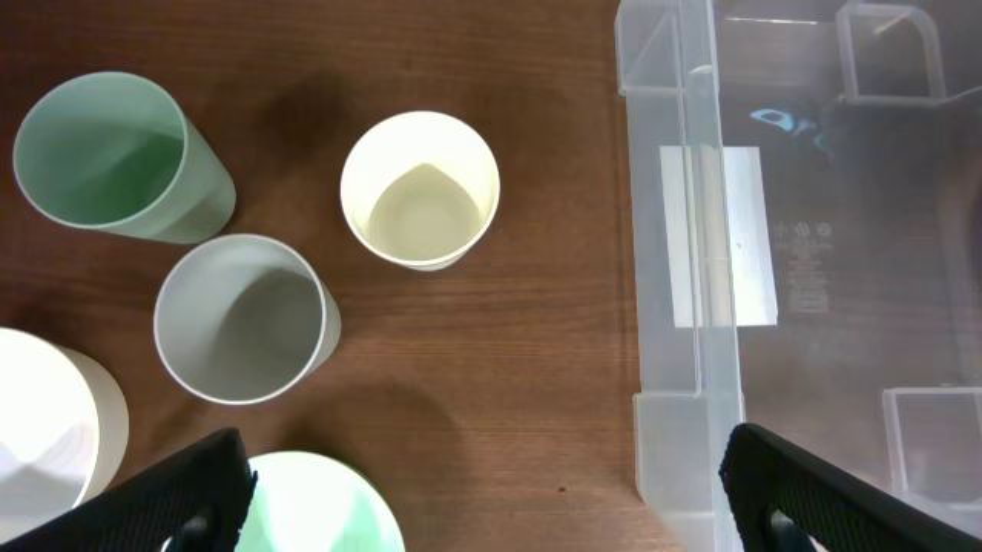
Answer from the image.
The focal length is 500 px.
how far r the fingers from the mint-green cup @ (120, 174)
Measure in millimeters. Use a full sentence.

Measured from the fingertips, the mint-green cup @ (120, 174) is 301 mm away.

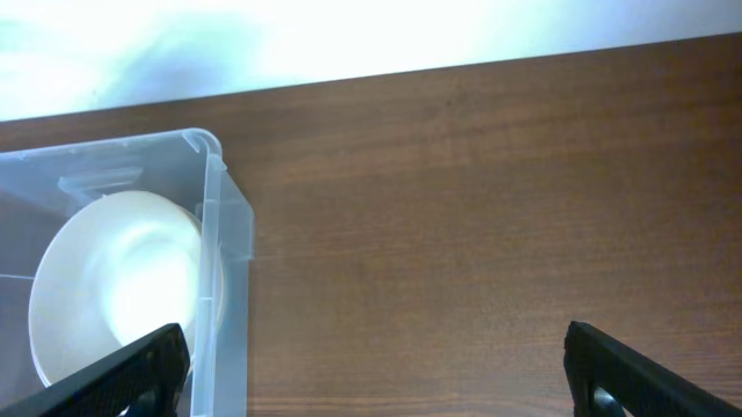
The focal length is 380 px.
how far r the fingers from the container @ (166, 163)
Measure in millimeters. Tell me briefly.

Measured from the fingertips, the container is 342 mm away.

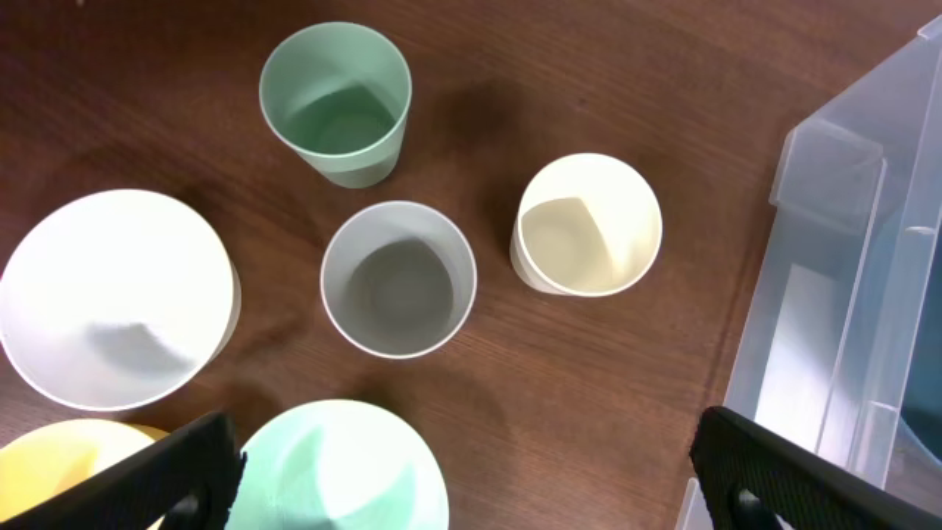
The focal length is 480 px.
how far r the fingers from the yellow bowl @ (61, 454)
Measure in millimeters. Use a full sentence.

Measured from the fingertips, the yellow bowl is 291 mm away.

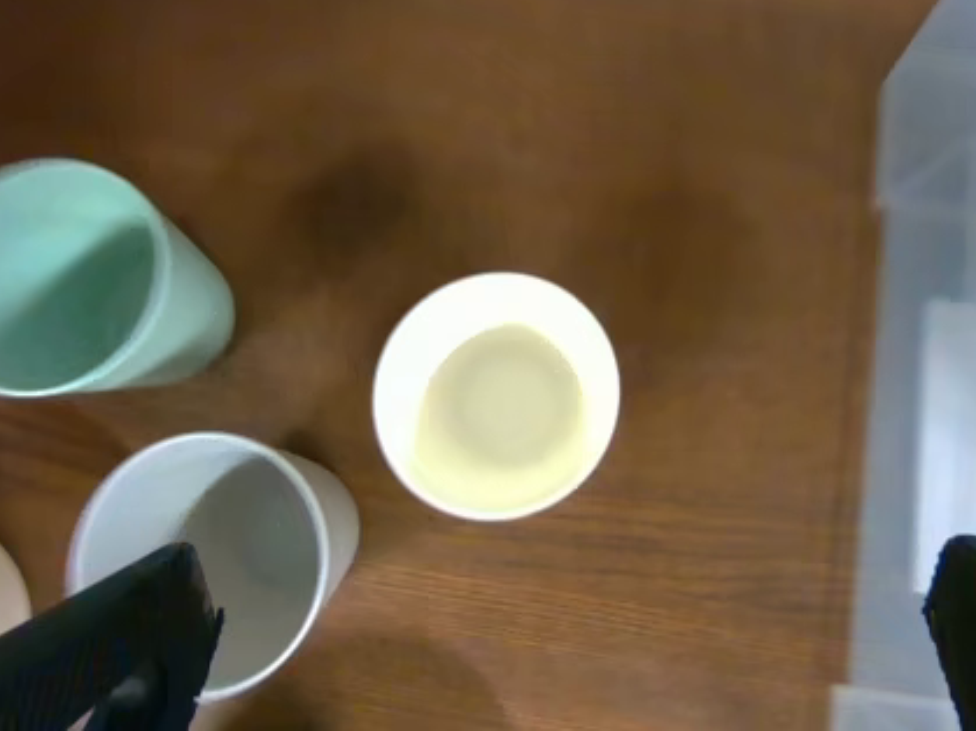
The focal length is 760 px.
how far r the fingers from the mint-green cup @ (68, 292)
Measure in millimeters. Use a full sentence.

Measured from the fingertips, the mint-green cup @ (68, 292) is 287 mm away.

